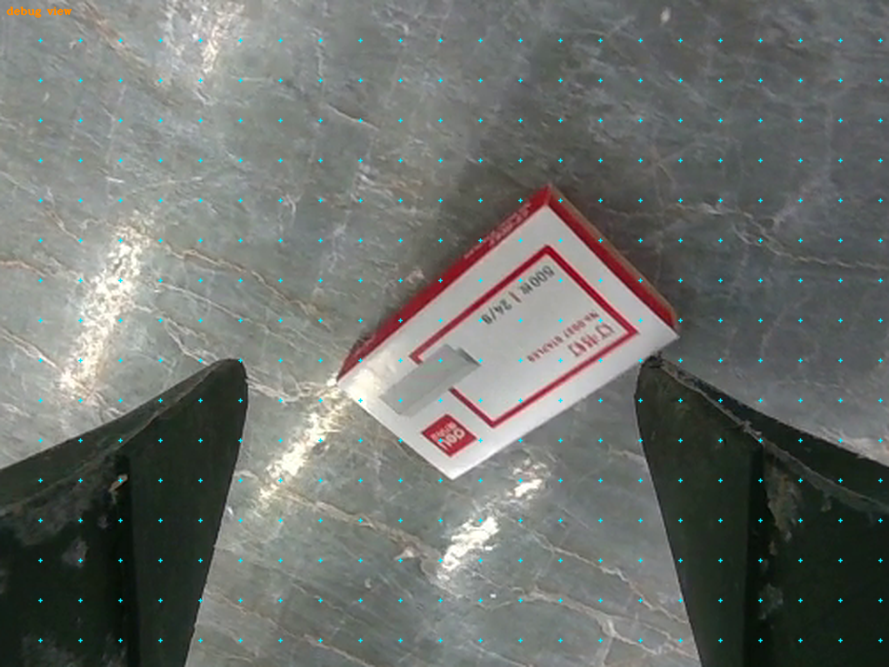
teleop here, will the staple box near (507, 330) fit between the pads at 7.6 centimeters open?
Yes.
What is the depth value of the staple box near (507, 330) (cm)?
~14.6 centimeters.
